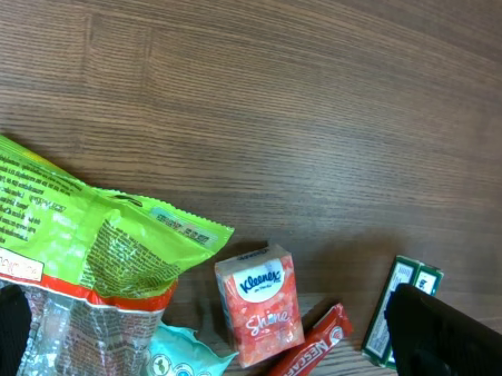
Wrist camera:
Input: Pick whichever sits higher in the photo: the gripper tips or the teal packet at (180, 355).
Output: The gripper tips.
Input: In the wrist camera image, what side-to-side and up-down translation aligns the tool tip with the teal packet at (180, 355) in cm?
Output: Left by 1.8 cm and down by 13.4 cm.
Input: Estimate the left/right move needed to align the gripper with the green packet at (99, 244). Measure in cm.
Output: Left by 5.7 cm.
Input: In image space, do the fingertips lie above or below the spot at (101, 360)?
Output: Above.
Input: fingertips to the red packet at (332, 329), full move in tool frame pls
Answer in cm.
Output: Right by 10.1 cm, down by 17.2 cm and forward by 14.1 cm.
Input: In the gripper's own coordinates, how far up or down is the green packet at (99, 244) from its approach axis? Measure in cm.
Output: Down by 4.2 cm.
